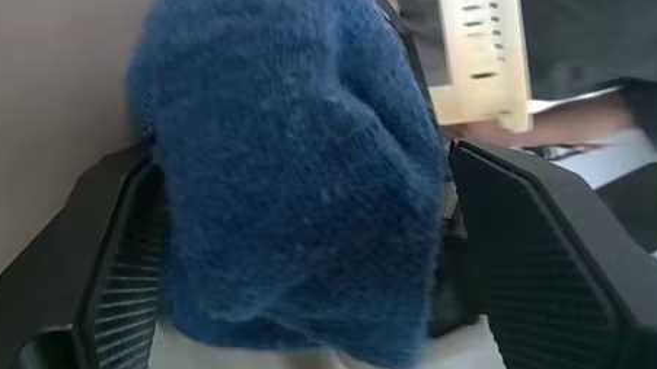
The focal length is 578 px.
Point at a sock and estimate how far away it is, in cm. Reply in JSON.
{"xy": [289, 185], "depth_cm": 7.9}
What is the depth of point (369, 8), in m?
0.09
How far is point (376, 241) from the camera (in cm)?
8.1
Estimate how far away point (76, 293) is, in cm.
6.3
